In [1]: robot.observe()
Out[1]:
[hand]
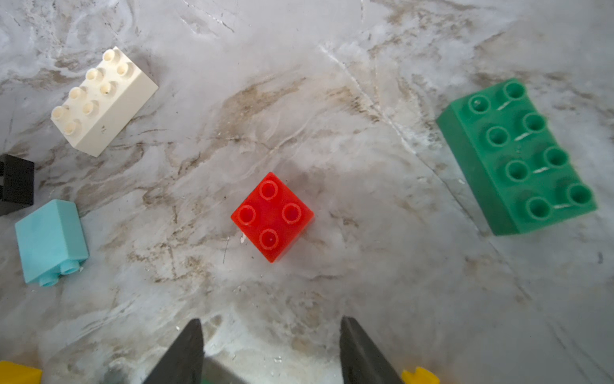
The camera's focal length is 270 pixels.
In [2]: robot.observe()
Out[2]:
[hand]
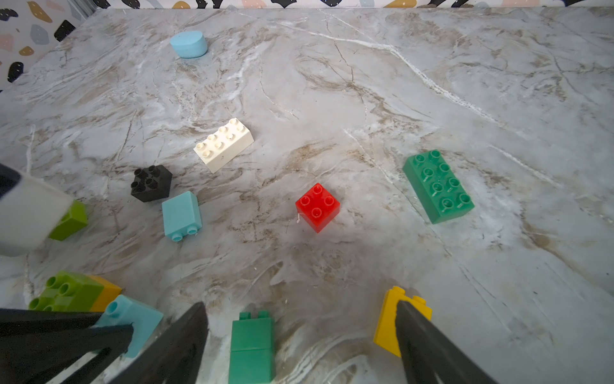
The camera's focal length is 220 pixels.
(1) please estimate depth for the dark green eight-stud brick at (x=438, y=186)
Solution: About 20.0 cm from the camera.
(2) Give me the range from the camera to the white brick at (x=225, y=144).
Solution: Maybe 25.5 cm.
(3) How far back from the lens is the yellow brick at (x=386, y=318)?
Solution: Around 16.3 cm.
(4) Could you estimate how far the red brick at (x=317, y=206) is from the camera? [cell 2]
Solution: 20.7 cm, roughly.
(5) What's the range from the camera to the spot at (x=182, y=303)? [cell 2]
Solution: Maybe 19.9 cm.
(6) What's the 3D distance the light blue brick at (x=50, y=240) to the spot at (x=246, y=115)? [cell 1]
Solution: 14.0 cm
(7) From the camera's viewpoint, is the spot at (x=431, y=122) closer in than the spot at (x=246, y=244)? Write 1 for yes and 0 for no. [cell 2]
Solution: 0
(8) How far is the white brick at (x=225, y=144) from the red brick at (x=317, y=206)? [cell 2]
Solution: That's roughly 13.3 cm.
